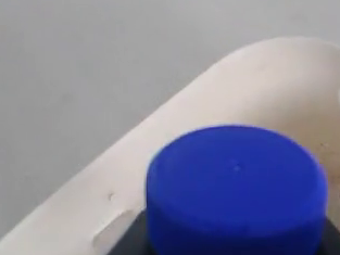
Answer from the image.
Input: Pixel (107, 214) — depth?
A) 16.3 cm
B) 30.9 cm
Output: B
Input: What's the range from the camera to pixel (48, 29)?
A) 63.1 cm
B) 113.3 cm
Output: A
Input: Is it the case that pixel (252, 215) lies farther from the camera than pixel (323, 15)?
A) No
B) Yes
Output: A
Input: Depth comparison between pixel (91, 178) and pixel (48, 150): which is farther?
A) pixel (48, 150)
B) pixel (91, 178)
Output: A
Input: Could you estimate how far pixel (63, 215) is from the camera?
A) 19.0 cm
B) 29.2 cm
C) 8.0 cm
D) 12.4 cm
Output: B
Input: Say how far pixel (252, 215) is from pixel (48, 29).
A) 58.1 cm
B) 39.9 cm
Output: A
